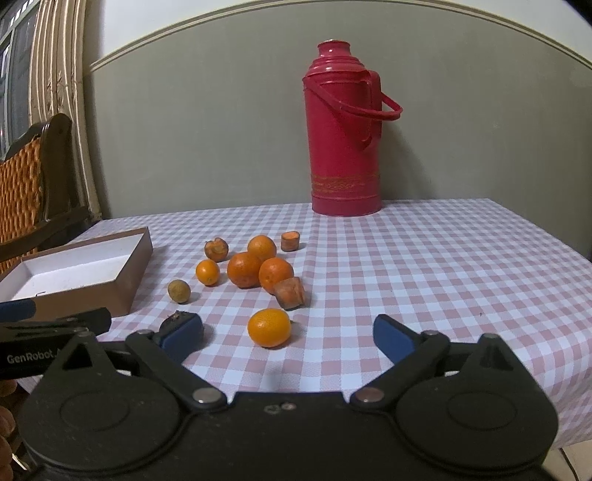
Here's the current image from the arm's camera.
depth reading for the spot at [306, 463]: 1.5 inches.
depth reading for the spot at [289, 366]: 7.9 inches.
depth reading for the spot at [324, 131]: 19.1 inches.
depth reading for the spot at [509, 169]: 21.6 inches.
